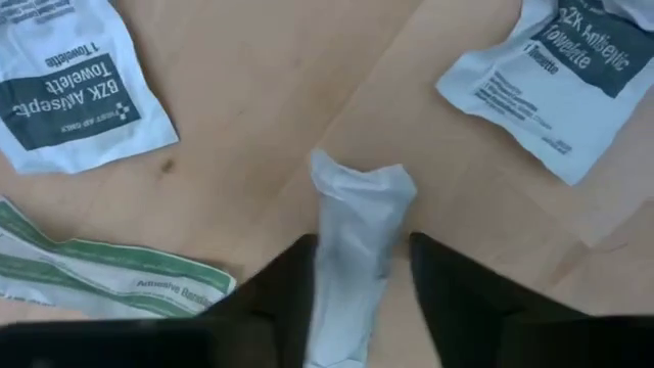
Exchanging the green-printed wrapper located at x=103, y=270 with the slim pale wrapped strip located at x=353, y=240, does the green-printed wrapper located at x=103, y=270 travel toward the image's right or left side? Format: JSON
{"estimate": "right"}
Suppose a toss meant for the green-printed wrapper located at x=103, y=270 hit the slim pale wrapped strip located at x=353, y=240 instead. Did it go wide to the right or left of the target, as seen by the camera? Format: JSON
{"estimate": "right"}
